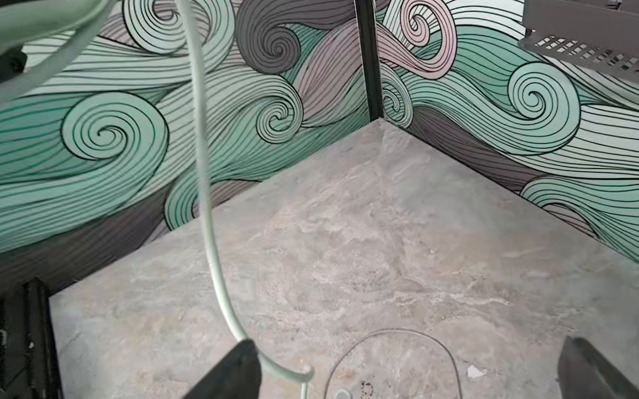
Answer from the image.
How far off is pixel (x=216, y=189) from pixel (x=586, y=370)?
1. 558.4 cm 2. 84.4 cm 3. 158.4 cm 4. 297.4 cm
2
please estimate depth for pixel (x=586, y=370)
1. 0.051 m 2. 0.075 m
2
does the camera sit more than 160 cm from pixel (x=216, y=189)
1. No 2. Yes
1
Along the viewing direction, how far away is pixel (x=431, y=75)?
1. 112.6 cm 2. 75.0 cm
2
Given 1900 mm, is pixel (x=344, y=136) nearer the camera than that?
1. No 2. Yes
2
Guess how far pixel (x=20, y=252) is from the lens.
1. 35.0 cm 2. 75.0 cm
2
